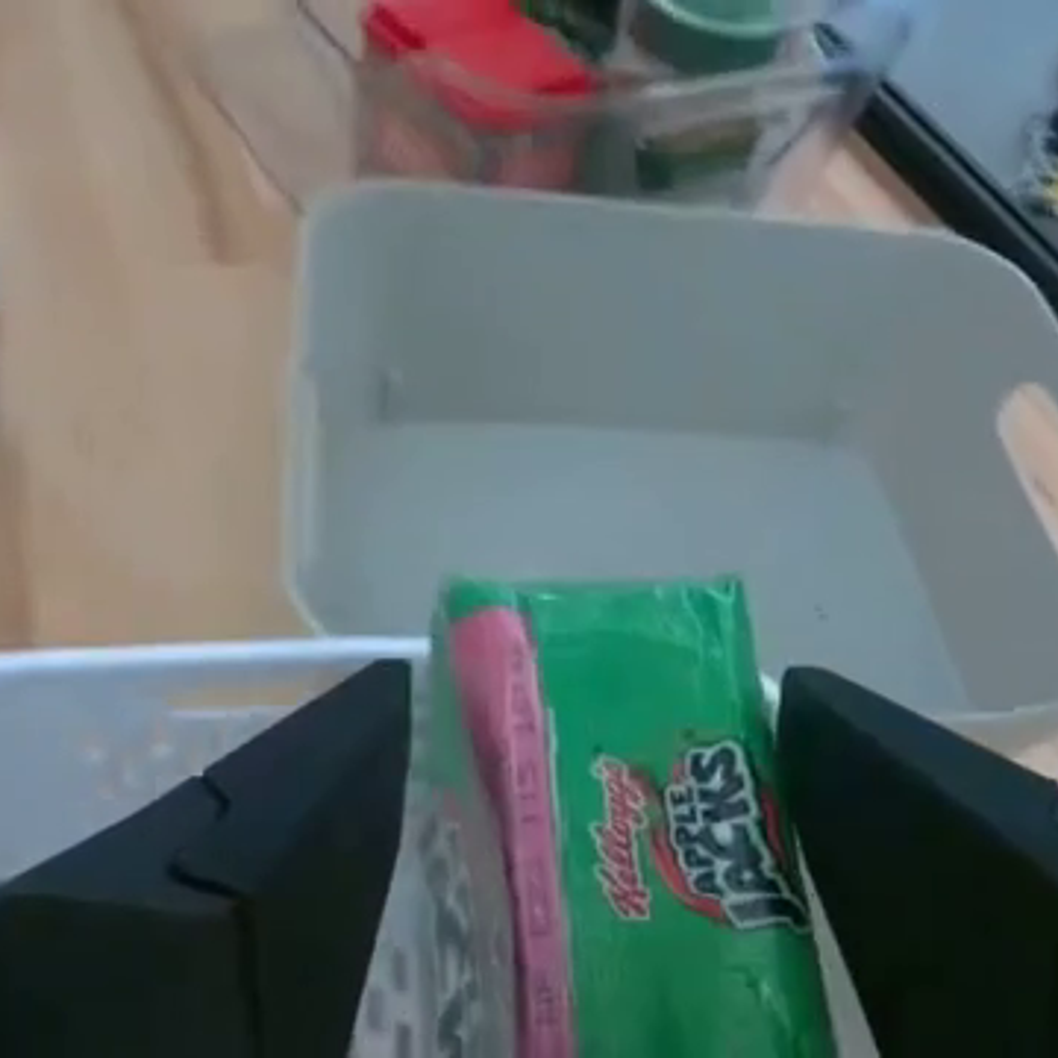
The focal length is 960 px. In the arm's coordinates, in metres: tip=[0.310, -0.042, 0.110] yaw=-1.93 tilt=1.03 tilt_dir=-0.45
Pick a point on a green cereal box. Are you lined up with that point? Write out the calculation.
Green cereal box: at (618, 839)
Going straight down, the gripper lands at: (617, 696)
Error right in the image ≈ -0.002 m
Error up in the image ≈ -0.019 m
Image right, in the arm's axes = (cos(yaw), sin(yaw)) = (cos(-1.93), sin(-1.93)) = (-0.352, -0.936)
Image up, in the arm's axes = (-sin(yaw), cos(yaw)) = (0.936, -0.352)
Move = error right × image right + error up × image up = -0.002 × (-0.352, -0.936) + (-0.019) × (0.936, -0.352) = (-0.017, 0.009) m
Target = tip + move = (0.310, -0.042) + (-0.017, 0.009) = (0.293, -0.033) m
Distance to move = √((-0.017)² + 0.009²) = 0.019 m
Lined up (within 0.02 m)? 0.019 < 0.02, so yes
